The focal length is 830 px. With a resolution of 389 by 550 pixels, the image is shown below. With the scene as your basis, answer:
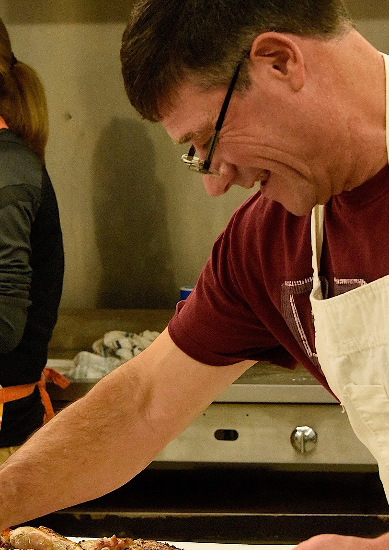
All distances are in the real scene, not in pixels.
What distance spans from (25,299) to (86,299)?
4.98ft

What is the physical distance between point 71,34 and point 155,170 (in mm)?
697

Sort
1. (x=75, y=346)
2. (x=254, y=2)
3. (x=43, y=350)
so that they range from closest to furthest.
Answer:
(x=254, y=2) → (x=43, y=350) → (x=75, y=346)

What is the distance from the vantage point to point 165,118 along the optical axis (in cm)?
127

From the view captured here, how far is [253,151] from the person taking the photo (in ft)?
4.06

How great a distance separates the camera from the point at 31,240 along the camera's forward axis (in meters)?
2.35

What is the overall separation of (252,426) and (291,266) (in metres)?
1.43

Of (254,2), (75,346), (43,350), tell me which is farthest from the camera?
(75,346)

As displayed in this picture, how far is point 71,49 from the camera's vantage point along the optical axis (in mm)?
3735

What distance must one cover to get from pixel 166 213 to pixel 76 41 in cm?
86

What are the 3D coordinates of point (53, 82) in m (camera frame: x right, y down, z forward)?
(-0.63, -0.85, 3.75)

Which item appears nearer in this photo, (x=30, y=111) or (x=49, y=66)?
(x=30, y=111)

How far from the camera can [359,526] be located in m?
2.45

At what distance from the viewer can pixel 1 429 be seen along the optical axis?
2332 mm

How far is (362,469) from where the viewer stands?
2869 mm

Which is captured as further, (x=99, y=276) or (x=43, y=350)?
(x=99, y=276)

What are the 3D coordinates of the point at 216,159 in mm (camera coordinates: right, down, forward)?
(34, -174, 1269)

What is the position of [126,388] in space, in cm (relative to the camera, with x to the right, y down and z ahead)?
(-13, 22, 161)

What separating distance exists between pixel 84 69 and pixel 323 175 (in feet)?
8.82

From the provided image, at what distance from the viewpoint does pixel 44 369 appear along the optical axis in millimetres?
2767

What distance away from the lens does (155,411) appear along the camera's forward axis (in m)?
1.61

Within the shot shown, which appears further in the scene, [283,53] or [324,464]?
[324,464]

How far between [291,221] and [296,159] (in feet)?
0.75
